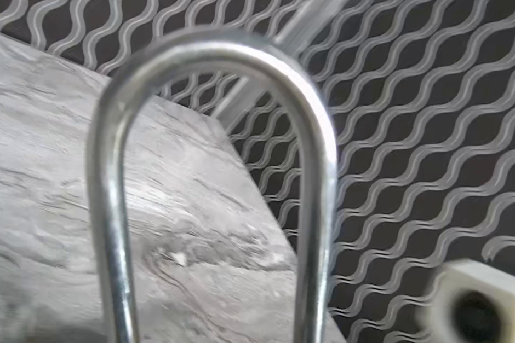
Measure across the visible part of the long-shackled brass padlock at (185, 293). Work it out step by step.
Actual span ≈ 4.6 cm
Edges: (102, 295), (328, 292)
Span in pixels = sqrt((328 - 102)^2 + (295 - 292)^2) = 226 px
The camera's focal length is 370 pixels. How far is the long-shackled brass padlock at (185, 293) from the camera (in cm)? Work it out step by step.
Distance from the camera = focal length * actual span / span in pixels = 370 * 4.6 / 226 = 7.5 cm
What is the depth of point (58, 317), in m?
0.294
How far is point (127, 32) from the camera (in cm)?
58.1
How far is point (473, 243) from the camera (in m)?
0.544
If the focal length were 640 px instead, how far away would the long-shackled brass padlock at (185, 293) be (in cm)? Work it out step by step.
Distance from the camera = focal length * actual span / span in pixels = 640 * 4.6 / 226 = 13.0 cm
